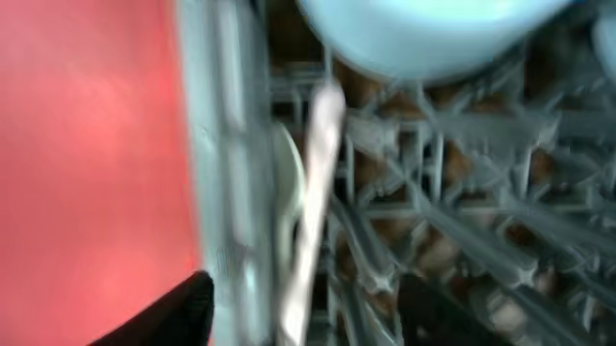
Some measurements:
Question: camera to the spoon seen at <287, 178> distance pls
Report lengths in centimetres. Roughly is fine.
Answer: 17cm

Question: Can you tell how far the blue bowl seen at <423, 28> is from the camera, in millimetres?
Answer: 102mm

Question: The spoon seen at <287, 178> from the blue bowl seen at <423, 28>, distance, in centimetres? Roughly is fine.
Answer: 10cm

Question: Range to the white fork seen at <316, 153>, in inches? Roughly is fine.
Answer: 6in

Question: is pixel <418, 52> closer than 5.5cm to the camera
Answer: No

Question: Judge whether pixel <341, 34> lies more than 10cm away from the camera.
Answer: Yes

